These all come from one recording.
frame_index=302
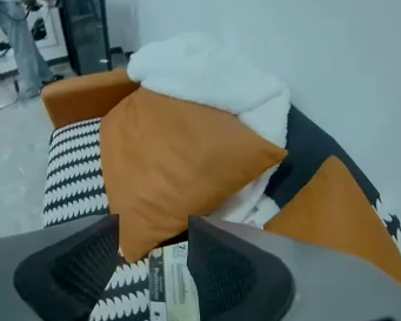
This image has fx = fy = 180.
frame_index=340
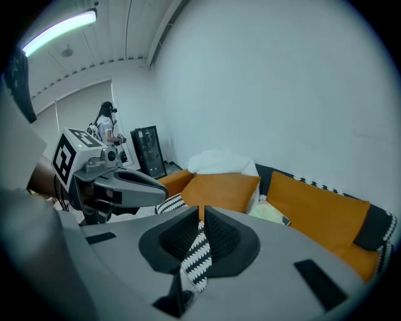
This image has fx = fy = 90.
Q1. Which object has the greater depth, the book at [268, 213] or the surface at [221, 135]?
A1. The surface at [221, 135]

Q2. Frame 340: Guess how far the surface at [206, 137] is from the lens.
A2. 97.6 cm

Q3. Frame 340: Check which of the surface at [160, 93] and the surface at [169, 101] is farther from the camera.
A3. The surface at [160, 93]

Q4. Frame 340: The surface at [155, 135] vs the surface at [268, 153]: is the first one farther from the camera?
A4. Yes

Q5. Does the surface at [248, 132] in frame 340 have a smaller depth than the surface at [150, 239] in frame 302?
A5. No

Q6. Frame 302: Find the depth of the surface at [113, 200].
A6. 39.2 cm

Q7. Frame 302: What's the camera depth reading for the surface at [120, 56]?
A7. 184.0 cm

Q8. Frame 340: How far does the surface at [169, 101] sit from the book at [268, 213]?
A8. 193.8 cm

